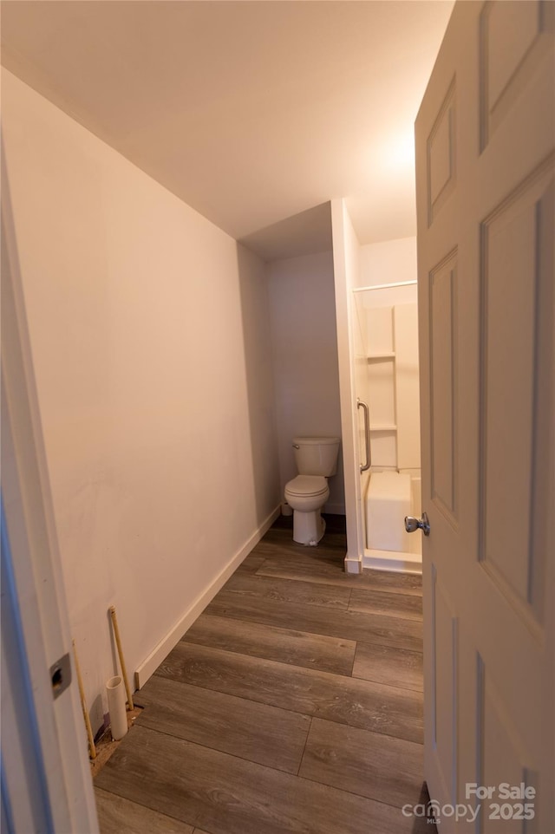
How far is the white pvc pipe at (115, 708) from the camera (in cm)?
139.6
